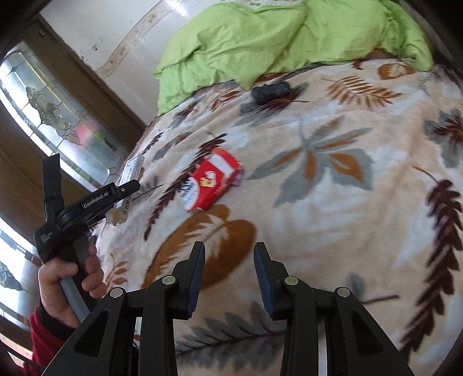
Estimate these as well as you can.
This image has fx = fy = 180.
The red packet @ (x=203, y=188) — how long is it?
Approximately 9.3 centimetres.
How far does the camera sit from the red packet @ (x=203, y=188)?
About 22.5 centimetres.
